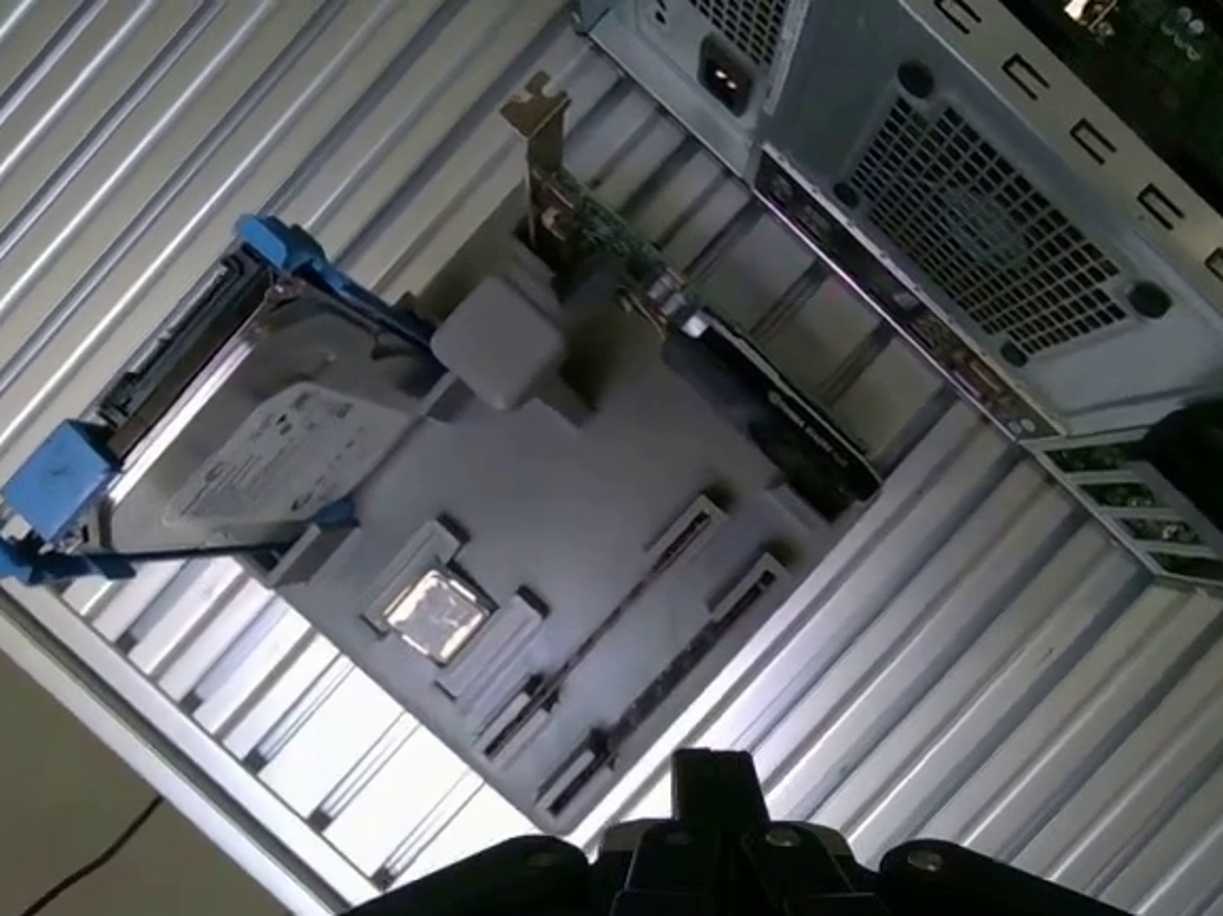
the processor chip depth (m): 0.358
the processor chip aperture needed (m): 0.033
